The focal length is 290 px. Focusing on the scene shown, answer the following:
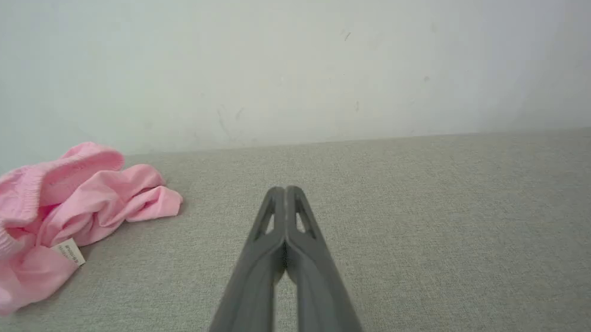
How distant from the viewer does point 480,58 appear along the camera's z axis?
525 millimetres

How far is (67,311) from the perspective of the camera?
22.8cm

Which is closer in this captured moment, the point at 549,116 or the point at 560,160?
the point at 560,160

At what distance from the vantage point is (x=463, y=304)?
0.696 ft

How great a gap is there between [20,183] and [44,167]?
0.023 metres

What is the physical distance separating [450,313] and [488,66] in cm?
50.1

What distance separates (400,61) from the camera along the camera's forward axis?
524mm

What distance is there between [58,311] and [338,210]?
26.1 centimetres

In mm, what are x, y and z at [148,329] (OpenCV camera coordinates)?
(-111, 123, 212)

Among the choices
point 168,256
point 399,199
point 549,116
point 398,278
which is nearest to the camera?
point 398,278

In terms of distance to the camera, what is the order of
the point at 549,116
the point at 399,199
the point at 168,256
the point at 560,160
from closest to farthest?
1. the point at 168,256
2. the point at 399,199
3. the point at 560,160
4. the point at 549,116

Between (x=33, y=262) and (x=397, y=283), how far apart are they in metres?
0.303

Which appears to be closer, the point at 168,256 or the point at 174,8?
the point at 168,256

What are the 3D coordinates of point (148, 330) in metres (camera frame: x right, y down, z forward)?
(-0.110, 0.124, 0.212)

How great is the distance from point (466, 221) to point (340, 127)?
350 mm

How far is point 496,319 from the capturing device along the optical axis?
20.2 centimetres

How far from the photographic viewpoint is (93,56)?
496 mm

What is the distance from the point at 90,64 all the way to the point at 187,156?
0.263 m

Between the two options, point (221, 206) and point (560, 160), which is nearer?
point (221, 206)

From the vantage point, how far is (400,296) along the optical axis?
0.221 metres

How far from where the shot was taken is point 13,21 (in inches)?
17.94

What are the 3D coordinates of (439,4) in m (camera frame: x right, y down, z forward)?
(0.235, -0.264, 0.472)

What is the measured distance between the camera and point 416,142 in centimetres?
43.5
